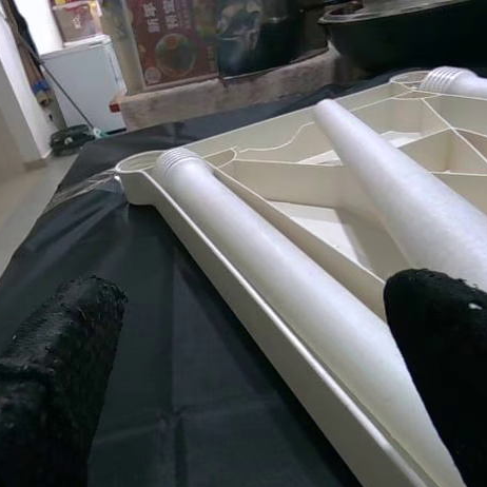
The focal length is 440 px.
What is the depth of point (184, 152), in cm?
36.8
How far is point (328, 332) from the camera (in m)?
0.173
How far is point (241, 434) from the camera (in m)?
0.176
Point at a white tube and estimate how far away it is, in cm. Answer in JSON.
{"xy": [345, 334], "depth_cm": 16.8}
